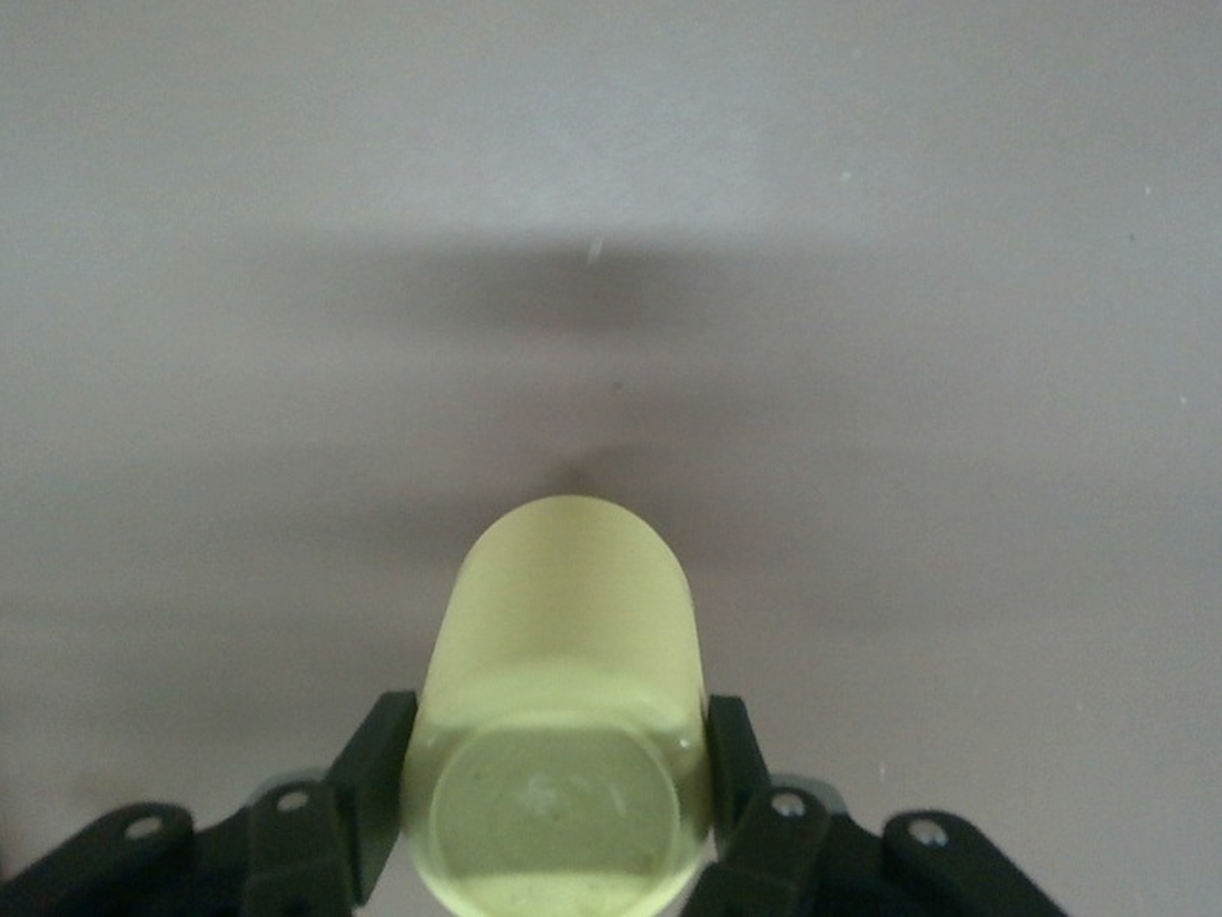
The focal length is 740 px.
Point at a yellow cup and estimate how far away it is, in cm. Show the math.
Position in the image: (558, 763)
Edge pixels: (421, 706), (703, 706)
Size in pixels = 703 − 421 = 282 px
Actual size ≈ 5.0 cm
Distance from the camera = focal length × actual size / size in pixels = 740 × 5.0 / 282 = 13.1 cm
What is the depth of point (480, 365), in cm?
28.2
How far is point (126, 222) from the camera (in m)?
0.265
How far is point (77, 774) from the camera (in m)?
0.332
